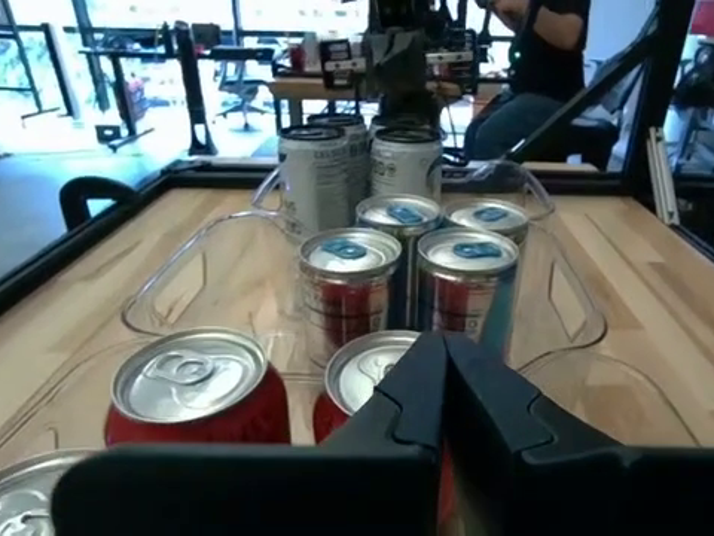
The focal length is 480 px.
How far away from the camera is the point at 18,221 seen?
255.3 cm

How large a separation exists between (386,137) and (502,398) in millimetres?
357

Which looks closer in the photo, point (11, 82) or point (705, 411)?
point (705, 411)

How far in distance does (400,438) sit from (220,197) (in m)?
0.599

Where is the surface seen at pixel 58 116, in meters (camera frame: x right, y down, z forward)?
(-2.299, -1.168, 3.921)

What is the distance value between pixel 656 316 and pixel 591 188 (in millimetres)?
314

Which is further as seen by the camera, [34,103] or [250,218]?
[34,103]

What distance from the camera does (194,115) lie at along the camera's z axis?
3365mm

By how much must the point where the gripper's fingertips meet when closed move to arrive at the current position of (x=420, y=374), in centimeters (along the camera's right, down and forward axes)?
(-0.9, -0.2, -2.7)

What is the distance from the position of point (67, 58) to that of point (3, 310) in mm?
3985

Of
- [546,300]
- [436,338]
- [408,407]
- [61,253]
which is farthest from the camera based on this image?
[61,253]

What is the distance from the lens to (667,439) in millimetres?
271

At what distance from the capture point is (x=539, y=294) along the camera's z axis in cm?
41.4

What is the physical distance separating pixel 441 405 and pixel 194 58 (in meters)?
3.638

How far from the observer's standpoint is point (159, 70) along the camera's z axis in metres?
3.523

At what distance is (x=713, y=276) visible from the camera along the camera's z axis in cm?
42.8

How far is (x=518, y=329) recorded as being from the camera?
1.213 feet

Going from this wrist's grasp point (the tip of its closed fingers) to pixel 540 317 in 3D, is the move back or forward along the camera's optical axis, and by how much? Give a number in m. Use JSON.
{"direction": "forward", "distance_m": 0.275}

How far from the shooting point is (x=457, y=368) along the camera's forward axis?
0.084 m

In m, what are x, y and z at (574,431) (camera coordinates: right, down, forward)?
(0.028, 0.021, 0.060)

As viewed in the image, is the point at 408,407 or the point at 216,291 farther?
the point at 216,291

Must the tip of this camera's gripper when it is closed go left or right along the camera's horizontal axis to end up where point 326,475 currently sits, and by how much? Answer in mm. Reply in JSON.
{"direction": "left", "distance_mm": 22}

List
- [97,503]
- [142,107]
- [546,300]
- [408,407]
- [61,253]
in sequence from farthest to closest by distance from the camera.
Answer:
[142,107]
[61,253]
[546,300]
[408,407]
[97,503]

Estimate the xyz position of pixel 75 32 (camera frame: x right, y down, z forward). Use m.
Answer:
(-1.978, -1.662, 3.563)

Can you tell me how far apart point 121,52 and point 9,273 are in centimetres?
356.7

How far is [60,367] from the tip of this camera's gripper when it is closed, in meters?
0.332

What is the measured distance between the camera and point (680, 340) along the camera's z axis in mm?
349
